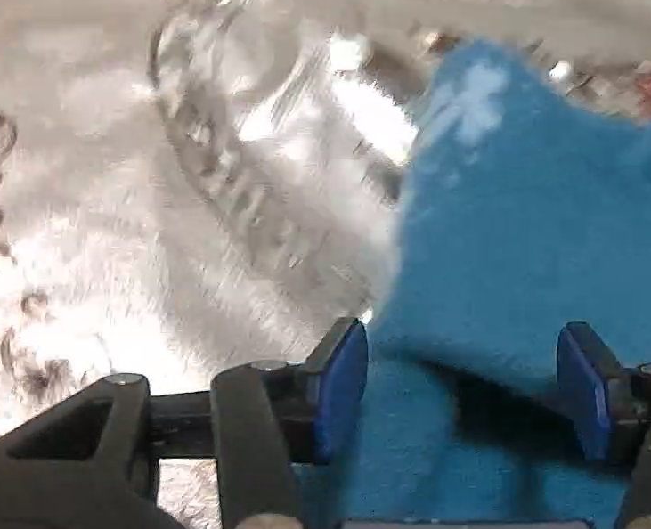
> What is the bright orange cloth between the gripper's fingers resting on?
The cloth between the fingers is blue, not orange, and it rests on a shiny silvery surface.
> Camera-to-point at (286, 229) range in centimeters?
24.2
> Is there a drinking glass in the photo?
No, there is no drinking glass in view.
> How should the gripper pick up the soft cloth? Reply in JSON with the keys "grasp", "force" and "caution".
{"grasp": "pinch a raised fold between the two fingers", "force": "gentle", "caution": "avoid catching the shiny material underneath"}
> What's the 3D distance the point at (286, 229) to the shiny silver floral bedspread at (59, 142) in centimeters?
9.3
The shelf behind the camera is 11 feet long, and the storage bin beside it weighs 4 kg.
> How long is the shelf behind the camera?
11 feet
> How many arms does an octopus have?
An octopus has eight arms.
